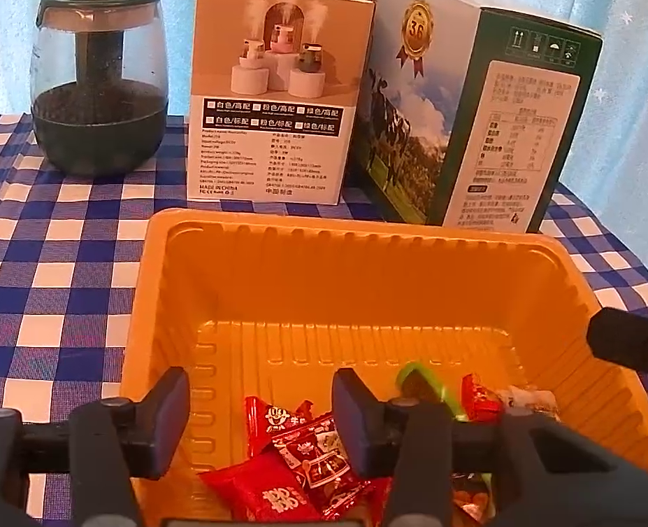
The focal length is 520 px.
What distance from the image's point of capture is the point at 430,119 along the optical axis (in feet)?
1.209

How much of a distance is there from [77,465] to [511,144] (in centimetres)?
36.8

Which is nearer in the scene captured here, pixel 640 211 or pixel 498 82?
pixel 498 82

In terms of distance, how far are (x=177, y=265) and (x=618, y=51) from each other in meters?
0.704

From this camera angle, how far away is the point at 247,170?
42.2cm

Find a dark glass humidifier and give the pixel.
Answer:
(98, 82)

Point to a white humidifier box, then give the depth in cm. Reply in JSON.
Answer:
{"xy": [278, 81], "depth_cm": 38.0}

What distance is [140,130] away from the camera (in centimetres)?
41.5

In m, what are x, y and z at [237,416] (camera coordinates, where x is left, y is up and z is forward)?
(0.045, -0.082, 0.270)

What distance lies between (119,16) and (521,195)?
35.7 cm

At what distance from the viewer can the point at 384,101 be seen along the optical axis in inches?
16.89

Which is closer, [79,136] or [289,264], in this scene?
[289,264]

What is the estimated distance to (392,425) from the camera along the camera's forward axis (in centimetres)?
10.3

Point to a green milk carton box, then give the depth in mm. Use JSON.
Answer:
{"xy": [472, 96], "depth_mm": 333}

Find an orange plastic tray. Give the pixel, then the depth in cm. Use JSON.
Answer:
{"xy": [347, 257], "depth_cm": 31.1}

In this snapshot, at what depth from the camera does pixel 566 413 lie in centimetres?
29.2

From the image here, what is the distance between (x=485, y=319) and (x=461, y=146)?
122 millimetres

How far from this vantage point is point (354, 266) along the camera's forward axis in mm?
315

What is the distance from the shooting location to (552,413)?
28.5 cm

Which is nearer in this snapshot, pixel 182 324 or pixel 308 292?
pixel 182 324

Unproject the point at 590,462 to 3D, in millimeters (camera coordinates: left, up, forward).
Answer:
(-47, -34, 77)
